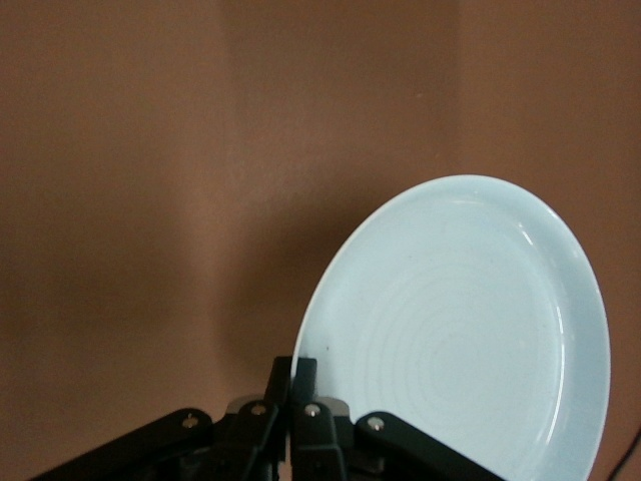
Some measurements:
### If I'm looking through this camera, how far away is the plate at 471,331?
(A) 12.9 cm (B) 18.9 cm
B

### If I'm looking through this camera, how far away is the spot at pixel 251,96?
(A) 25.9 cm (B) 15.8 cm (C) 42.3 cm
A

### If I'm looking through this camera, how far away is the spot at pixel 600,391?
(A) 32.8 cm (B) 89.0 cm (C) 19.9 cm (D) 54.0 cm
C

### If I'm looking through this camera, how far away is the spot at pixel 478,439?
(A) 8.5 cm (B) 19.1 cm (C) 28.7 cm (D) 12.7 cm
B

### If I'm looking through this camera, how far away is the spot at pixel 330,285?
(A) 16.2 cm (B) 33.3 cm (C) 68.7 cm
A

